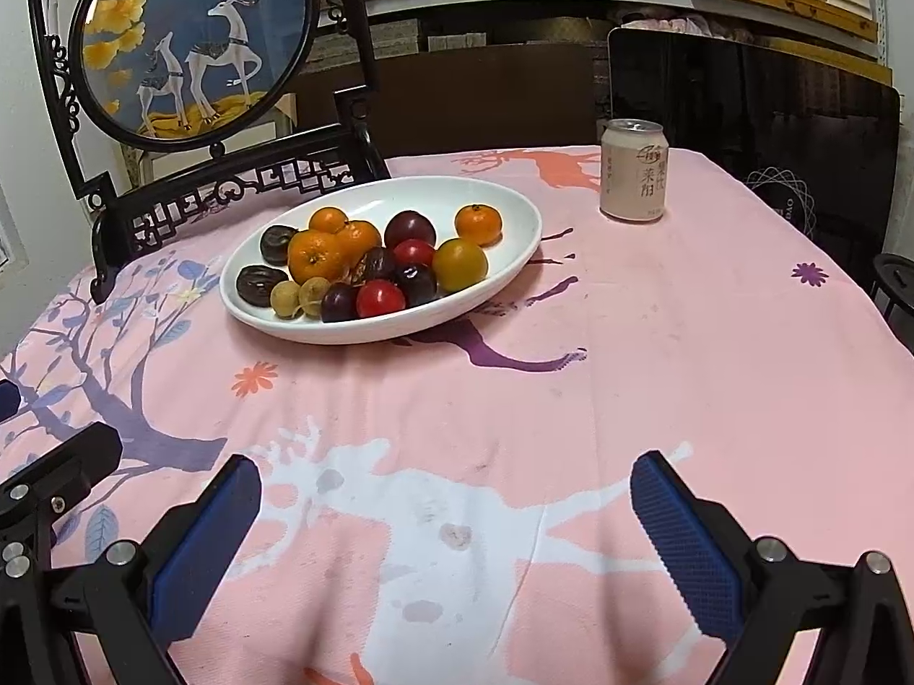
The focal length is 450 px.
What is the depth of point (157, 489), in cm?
19.9
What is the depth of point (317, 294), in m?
0.289
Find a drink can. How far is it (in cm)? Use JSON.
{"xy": [633, 193], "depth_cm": 36.7}
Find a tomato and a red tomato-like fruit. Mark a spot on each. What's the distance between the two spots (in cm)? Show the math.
Tomato: at (460, 261), depth: about 28.5 cm
Red tomato-like fruit: at (380, 297), depth: about 26.4 cm
Offset in the image plane: about 5.5 cm
Depth offset = 28.5 - 26.4 = 2.1 cm
Straight-line distance = sqrt(offset in the image plane^2 + depth offset^2) = sqrt(5.5^2 + 2.1^2) = 5.9 cm
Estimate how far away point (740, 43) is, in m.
0.740
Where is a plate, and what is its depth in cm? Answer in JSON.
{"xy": [437, 196], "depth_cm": 42.6}
